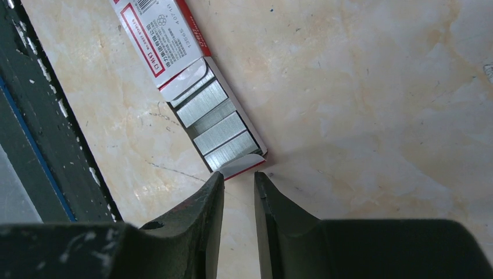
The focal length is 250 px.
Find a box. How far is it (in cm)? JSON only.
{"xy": [158, 21], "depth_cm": 13.8}
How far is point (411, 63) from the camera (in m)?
0.109
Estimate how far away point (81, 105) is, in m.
0.204
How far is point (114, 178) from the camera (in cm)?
21.5
